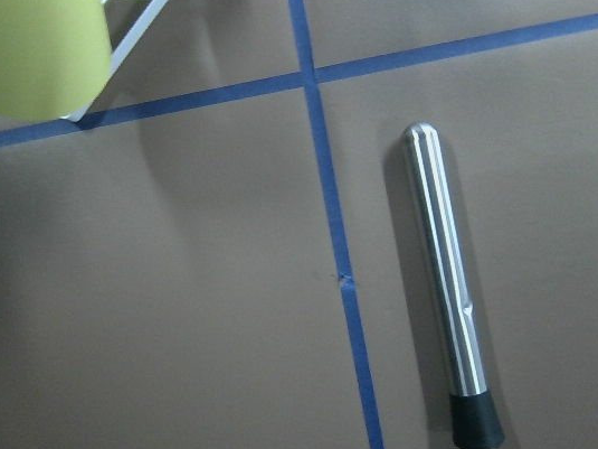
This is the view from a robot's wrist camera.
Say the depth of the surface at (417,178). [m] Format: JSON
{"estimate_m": 0.324}
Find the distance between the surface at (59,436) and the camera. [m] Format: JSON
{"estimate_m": 0.345}
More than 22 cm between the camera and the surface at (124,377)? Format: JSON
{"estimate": true}
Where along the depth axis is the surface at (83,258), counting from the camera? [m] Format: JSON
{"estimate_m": 0.341}
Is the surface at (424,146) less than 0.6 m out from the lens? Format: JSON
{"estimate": true}
